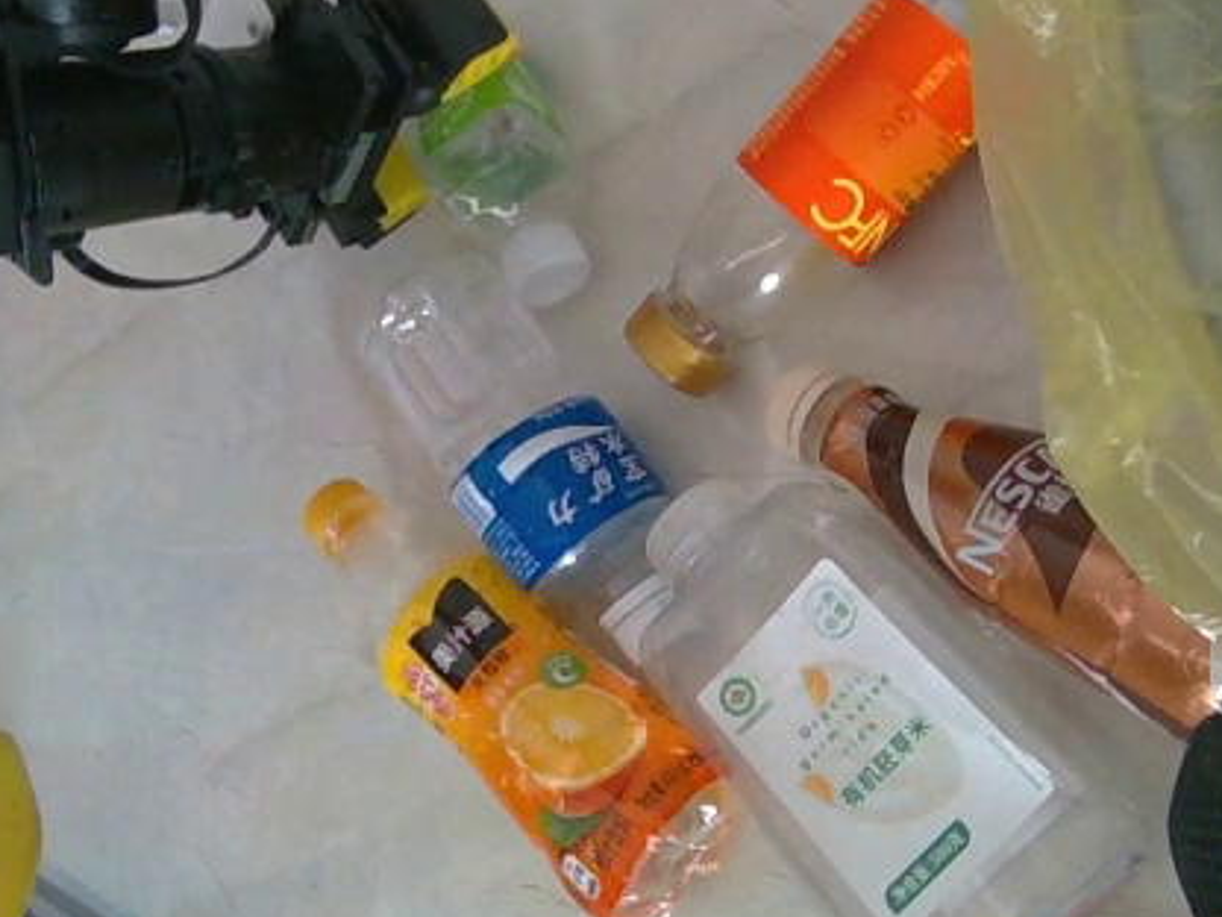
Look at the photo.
the bottle at (870, 130) depth from viewpoint (centimeters): 36.5
the white-and-green label at (897, 777) depth from viewpoint (centimeters): 31.5
the white cap at (544, 257) depth from viewpoint (centimeters): 46.4
the white-and-green label at (897, 777) width, estimated (centimeters): 5.8
